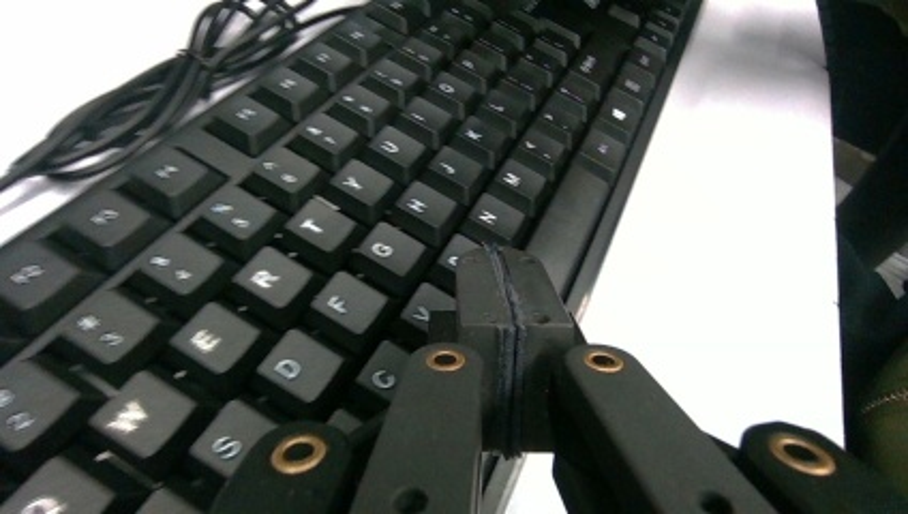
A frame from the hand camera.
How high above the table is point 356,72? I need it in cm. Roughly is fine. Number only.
2

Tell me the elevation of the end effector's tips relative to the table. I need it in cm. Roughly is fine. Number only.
3

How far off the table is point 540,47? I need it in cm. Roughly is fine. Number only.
2

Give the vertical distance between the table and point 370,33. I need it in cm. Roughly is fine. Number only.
2

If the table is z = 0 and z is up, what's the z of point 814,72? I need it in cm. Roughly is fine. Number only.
0

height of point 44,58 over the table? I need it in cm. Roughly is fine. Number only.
0

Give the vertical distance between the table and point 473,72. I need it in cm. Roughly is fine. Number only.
2

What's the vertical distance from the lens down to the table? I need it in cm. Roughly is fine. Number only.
12

